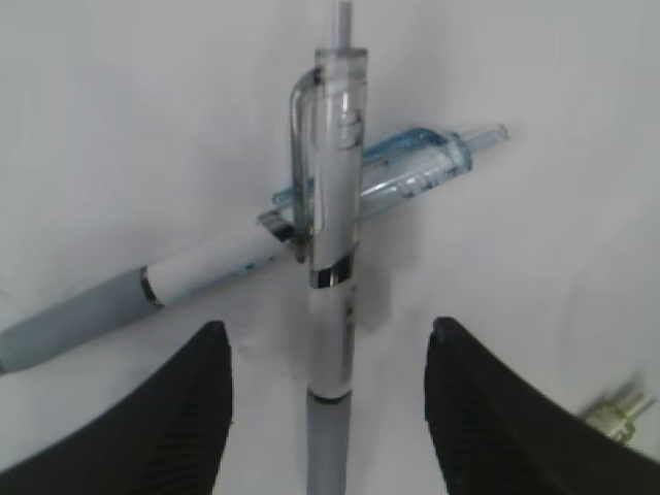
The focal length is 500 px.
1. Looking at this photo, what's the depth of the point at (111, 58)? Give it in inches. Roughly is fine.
5 inches
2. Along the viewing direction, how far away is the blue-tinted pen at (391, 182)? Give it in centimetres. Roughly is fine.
13 centimetres
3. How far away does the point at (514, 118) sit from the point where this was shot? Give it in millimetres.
134 millimetres
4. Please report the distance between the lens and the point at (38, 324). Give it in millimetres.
123 millimetres
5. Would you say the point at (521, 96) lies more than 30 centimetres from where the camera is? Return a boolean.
False
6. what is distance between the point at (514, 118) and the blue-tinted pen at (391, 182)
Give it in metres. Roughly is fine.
0.04 metres
